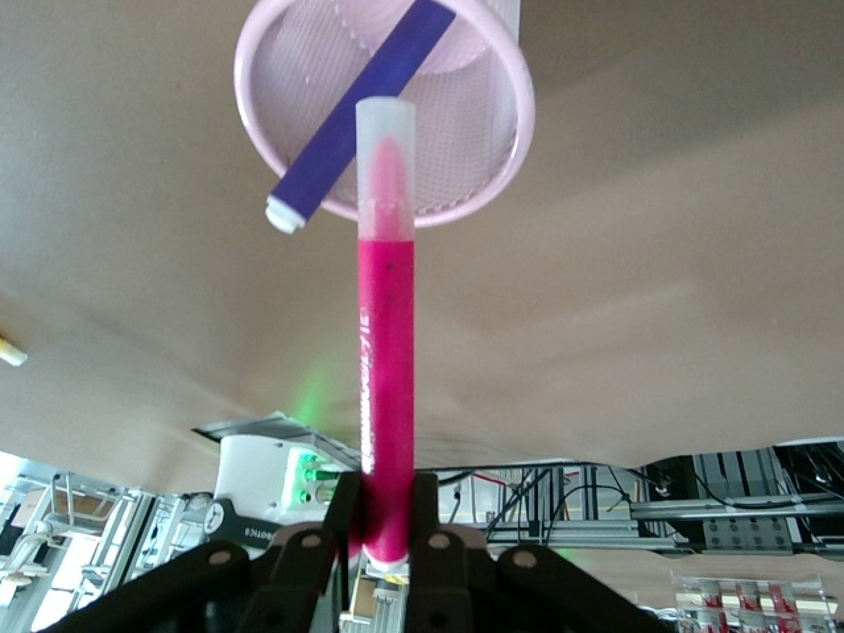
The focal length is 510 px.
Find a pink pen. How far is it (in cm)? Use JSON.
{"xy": [385, 118], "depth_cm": 12.6}
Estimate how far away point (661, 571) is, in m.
1.366
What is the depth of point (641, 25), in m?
0.211
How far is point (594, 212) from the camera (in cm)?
30.0
